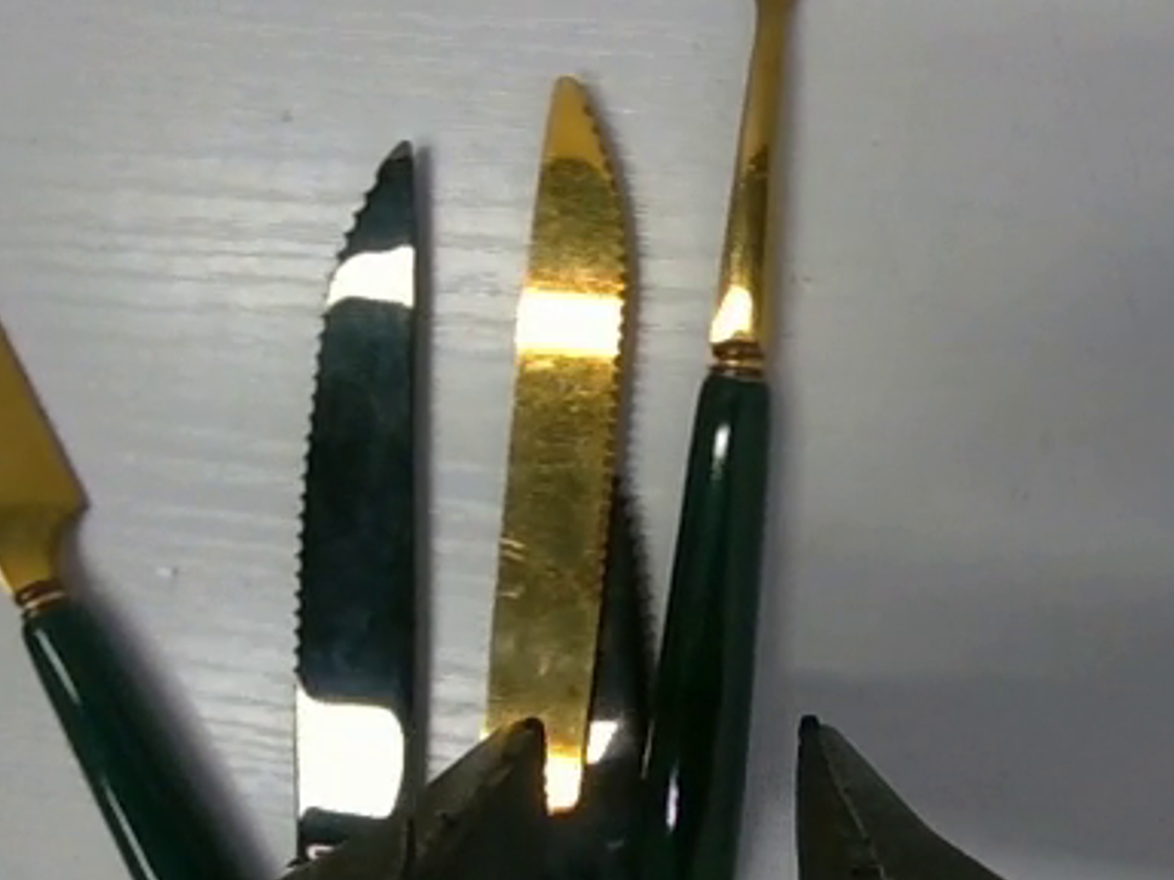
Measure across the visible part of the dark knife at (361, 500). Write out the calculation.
True size ≈ 1.8 cm
Edge pixels: (305, 500), (421, 502)
Size in pixels = √((421 − 305)² + (502 − 500)²) = 116 px
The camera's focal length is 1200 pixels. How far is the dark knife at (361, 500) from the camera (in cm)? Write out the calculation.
Depth = focal length × true size ÷ size in pixels = 1200 × 1.8 ÷ 116 = 18.6 cm
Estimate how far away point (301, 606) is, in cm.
18.3
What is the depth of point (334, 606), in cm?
18.3
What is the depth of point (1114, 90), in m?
0.156
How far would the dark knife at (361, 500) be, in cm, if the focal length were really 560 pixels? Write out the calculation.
Depth = focal length × true size ÷ size in pixels = 560 × 1.8 ÷ 116 = 8.7 cm
